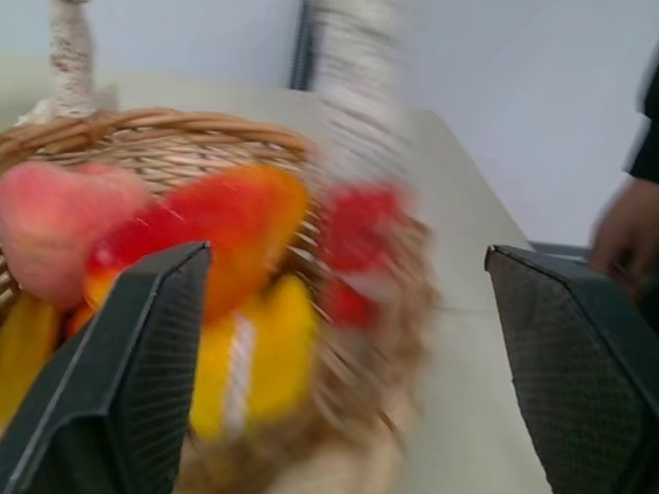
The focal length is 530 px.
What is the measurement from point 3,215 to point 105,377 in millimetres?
168

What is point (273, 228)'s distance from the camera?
22.7cm

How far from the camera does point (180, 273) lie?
0.081 metres

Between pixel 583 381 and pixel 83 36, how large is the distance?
24.4 cm

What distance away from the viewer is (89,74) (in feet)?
0.794

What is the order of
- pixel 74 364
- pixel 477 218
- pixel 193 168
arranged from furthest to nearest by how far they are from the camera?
pixel 477 218
pixel 193 168
pixel 74 364

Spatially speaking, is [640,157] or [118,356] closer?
[118,356]

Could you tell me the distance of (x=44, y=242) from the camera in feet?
0.638

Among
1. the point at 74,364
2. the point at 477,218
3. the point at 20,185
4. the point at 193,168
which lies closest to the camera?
the point at 74,364

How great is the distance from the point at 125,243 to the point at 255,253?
5.0 cm

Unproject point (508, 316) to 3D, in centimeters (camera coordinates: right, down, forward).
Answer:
(3.2, 1.2, 9.8)

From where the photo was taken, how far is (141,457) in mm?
64

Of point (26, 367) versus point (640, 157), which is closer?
point (26, 367)

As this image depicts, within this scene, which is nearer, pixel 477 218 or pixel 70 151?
pixel 70 151

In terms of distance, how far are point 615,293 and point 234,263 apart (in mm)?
147

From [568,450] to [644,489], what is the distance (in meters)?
0.012

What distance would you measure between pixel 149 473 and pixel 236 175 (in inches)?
6.89

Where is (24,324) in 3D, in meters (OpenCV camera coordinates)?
(-0.125, 0.032, 0.210)

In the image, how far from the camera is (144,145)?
0.865ft

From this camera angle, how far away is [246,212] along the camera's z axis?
216 millimetres

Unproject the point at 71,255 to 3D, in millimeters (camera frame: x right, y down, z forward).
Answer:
(-100, 3, 201)

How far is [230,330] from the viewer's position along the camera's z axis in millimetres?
194

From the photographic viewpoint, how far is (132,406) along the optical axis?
0.061 metres
